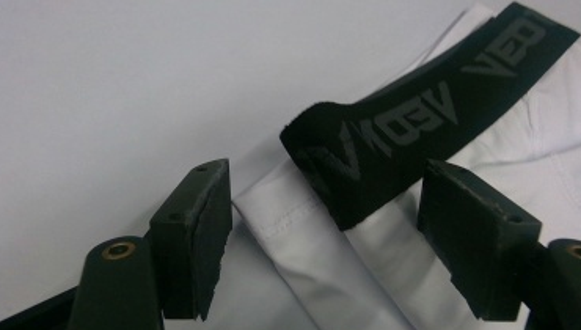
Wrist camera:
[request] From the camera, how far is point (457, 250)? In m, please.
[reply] roughly 0.077m
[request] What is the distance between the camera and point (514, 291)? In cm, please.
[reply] roughly 6.6cm
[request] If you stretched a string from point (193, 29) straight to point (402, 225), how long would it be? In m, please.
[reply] roughly 0.137m
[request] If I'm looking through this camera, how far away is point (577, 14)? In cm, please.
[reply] roughly 21.5cm
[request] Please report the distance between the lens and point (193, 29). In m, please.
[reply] roughly 0.167m
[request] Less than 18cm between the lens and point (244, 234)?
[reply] yes
